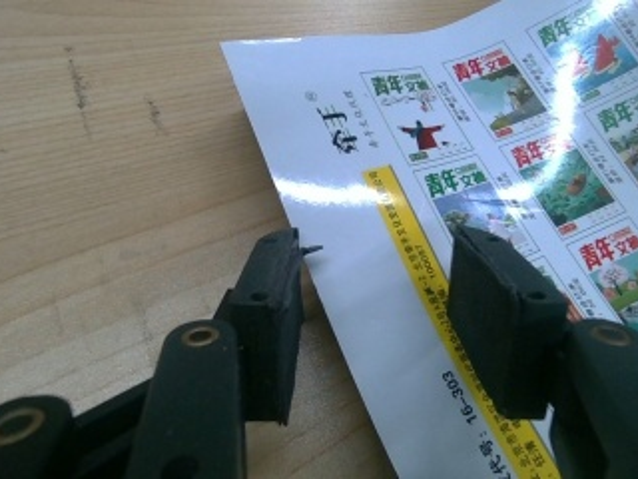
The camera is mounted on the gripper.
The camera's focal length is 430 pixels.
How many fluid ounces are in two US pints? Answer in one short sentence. Two US pints are 32 US fluid ounces.
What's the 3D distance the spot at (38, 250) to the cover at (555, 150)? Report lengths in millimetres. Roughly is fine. 165mm.
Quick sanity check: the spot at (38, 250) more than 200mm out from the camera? No.
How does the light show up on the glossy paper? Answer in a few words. As bright, glaring reflections
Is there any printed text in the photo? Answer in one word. Yes
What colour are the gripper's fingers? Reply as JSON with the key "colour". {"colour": "black"}
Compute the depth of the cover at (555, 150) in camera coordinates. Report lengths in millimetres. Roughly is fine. 148mm.
